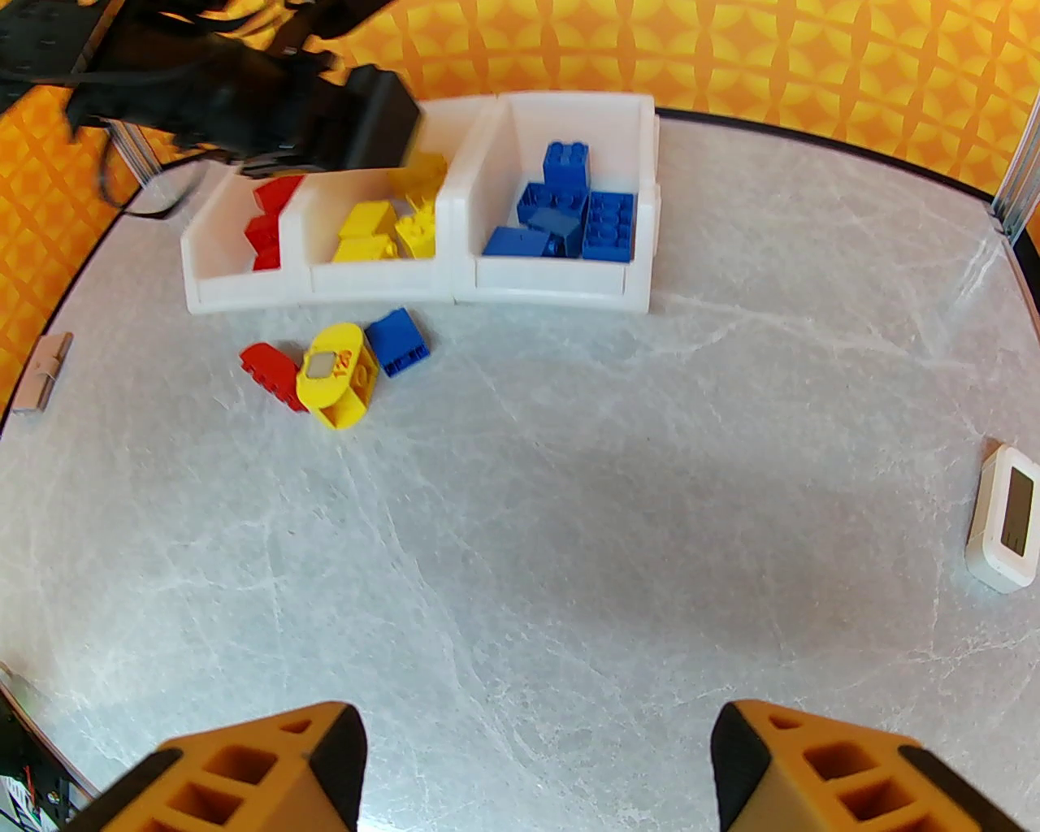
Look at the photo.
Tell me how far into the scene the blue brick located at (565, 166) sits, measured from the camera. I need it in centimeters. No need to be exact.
36
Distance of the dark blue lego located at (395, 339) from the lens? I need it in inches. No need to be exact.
13
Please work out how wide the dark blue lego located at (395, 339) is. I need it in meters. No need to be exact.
0.03
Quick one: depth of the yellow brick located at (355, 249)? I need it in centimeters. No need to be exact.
36
